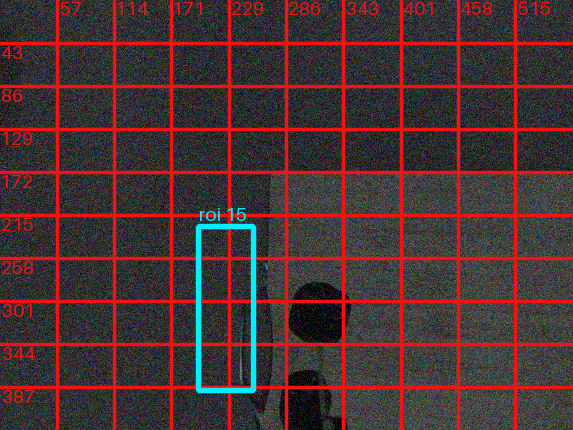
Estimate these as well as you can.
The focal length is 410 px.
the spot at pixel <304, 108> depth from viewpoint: 0.299m.
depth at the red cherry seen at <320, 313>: 0.172m.
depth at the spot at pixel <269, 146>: 0.301m.
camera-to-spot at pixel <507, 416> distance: 0.255m.
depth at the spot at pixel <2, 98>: 0.330m.
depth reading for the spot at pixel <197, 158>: 0.307m.
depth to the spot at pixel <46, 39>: 0.327m.
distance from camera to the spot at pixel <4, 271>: 0.322m.
